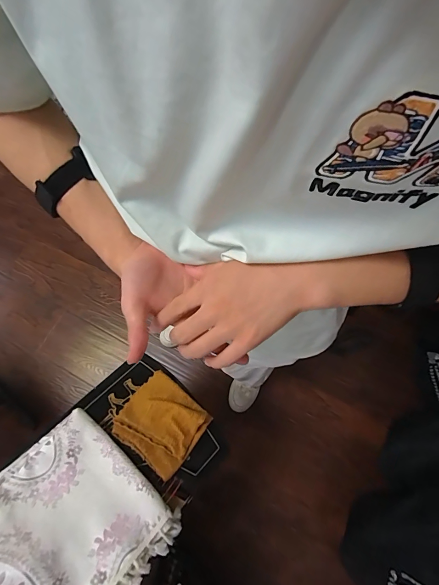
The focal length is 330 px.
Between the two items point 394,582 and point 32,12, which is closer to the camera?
point 32,12

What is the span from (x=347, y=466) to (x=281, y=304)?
1.074 metres

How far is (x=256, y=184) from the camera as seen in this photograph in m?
0.218

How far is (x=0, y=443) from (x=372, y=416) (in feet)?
4.088

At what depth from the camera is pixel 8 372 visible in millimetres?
1158

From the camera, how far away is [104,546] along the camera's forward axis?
0.538 meters

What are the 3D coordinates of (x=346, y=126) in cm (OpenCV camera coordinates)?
(6.3, -8.2, 16.3)

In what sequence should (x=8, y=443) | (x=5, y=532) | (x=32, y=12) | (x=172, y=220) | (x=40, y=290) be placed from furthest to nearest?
1. (x=40, y=290)
2. (x=8, y=443)
3. (x=5, y=532)
4. (x=172, y=220)
5. (x=32, y=12)

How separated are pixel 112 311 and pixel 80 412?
738 millimetres

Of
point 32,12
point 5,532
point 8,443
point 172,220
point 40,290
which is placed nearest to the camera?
point 32,12

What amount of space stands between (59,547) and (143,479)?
6.13 inches

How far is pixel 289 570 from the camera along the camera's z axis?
101.6 centimetres

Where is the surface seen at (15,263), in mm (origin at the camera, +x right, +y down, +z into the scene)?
(-831, -117, 1341)

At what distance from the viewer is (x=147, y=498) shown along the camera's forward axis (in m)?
0.572

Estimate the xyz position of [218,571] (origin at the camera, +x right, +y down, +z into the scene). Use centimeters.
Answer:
(-0.3, 82.5, 97.4)

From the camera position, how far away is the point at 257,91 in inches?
5.85

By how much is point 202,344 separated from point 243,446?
35.87 inches

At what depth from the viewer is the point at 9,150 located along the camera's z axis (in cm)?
31.3

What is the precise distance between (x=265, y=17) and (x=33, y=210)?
5.255 ft

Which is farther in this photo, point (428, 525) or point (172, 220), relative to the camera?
point (428, 525)

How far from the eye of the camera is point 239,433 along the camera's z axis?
1.108m

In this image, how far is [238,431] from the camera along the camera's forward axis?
111.3 cm
